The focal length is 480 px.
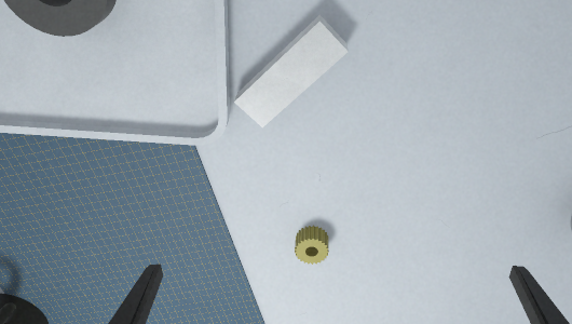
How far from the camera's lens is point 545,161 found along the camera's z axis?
388 mm

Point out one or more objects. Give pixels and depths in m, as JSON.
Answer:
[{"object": "tray", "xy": [91, 75], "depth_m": 0.370}, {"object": "block", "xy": [291, 71], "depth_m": 0.345}, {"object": "gear", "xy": [312, 244], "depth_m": 0.425}]

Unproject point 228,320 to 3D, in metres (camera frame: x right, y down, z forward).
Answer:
(-0.059, 0.164, 0.505)

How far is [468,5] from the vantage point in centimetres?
32.9

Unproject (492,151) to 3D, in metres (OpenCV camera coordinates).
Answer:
(0.171, -0.009, 0.386)

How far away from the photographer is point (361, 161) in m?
0.399

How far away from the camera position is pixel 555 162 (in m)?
0.388

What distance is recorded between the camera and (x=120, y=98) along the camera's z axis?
0.379 m

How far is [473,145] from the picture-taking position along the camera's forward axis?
38.5cm

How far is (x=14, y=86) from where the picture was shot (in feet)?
1.246

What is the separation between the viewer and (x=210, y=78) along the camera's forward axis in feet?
1.197
